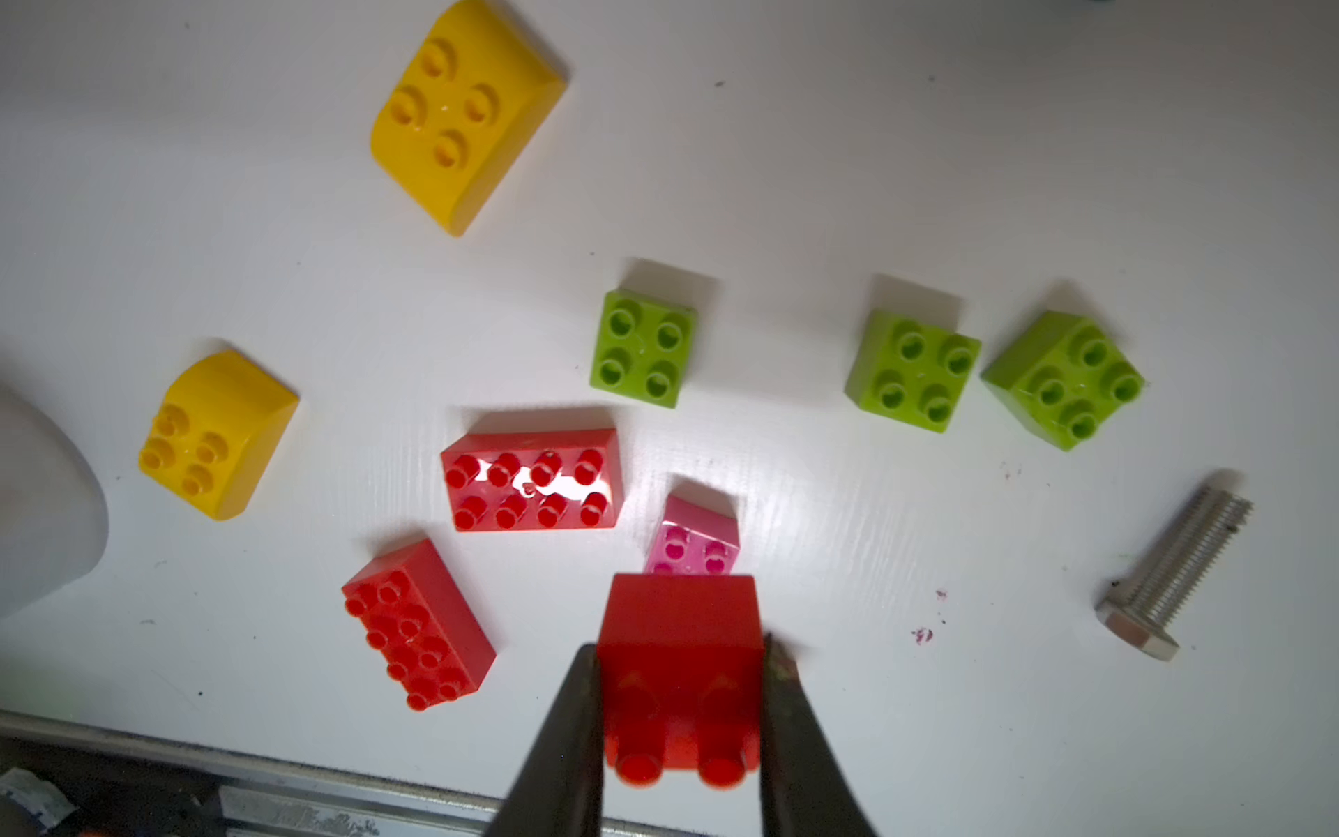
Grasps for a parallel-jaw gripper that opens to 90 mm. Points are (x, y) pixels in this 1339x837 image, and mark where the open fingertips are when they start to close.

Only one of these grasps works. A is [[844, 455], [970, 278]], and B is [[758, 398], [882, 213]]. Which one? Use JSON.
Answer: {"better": "A", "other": "misses"}

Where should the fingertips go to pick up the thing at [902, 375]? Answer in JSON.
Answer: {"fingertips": [[862, 458], [939, 265]]}

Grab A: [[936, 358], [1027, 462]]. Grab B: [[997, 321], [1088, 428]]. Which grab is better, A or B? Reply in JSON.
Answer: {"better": "B", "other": "slips"}

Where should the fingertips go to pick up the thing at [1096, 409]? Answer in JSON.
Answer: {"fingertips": [[987, 441], [1114, 315]]}

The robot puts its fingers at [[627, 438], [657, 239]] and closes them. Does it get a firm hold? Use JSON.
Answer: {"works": true}

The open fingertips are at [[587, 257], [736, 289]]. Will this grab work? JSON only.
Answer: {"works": false, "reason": "slips"}

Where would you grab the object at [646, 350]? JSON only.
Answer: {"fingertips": [[574, 326], [716, 366]]}

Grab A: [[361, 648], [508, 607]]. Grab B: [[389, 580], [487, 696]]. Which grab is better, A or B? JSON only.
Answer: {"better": "A", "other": "finger_hits_object"}

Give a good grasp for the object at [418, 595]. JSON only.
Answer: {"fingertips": [[358, 642], [500, 595]]}

